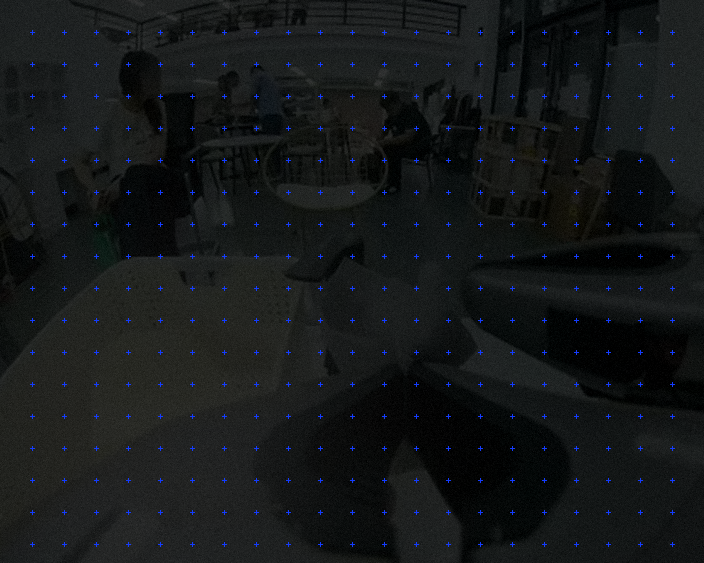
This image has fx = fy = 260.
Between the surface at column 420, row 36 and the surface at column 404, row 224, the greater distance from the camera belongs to the surface at column 420, row 36.
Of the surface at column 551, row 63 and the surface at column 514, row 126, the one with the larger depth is the surface at column 551, row 63.
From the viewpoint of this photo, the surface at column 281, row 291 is 0.9 feet away.
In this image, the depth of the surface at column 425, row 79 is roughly 14.9 feet.
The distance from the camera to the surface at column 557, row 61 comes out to 6.3 feet.
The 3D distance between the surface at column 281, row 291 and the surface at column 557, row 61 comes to 13.8 feet.
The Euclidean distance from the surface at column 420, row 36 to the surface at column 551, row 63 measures 10.0 feet.
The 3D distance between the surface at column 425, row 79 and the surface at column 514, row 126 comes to 14.8 feet.
